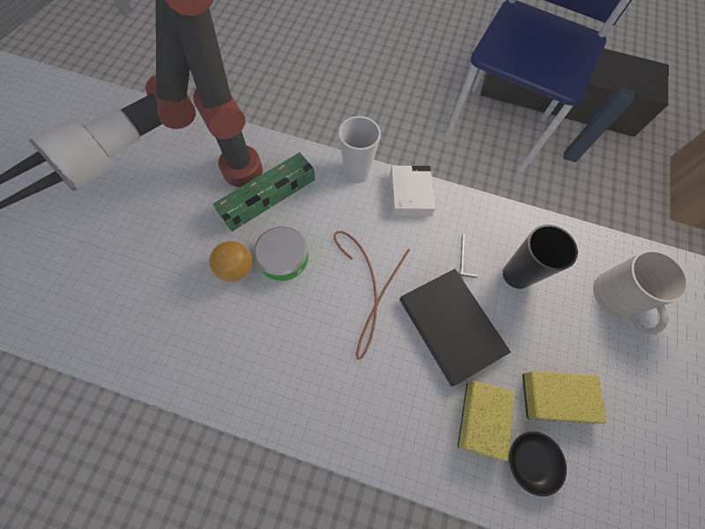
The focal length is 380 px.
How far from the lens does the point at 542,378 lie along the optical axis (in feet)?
1.777

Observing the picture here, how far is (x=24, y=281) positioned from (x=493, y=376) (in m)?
0.746

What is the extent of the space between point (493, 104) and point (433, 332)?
5.843ft

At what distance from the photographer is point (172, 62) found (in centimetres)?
47.9

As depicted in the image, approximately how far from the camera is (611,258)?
0.653m

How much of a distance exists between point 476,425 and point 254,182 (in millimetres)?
506

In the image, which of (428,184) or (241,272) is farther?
(428,184)

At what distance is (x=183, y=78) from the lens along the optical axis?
1.694 feet

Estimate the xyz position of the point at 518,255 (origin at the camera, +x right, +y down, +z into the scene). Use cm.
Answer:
(24.7, -1.4, 56.4)

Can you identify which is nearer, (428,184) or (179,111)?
(179,111)

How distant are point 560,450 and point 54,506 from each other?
1.553 m

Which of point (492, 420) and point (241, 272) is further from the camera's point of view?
point (241, 272)

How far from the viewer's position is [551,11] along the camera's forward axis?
2253 mm

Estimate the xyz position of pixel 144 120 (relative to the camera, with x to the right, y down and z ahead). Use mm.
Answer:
(-304, -210, 552)

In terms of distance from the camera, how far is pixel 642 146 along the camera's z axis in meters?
1.894

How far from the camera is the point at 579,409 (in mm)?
528

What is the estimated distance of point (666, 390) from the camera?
57.4cm

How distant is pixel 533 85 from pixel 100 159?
4.724 ft

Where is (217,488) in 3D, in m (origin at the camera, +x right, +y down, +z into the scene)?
(-0.456, 0.756, 1.278)

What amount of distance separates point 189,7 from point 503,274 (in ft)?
1.836

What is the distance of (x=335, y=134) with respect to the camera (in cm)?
185.3
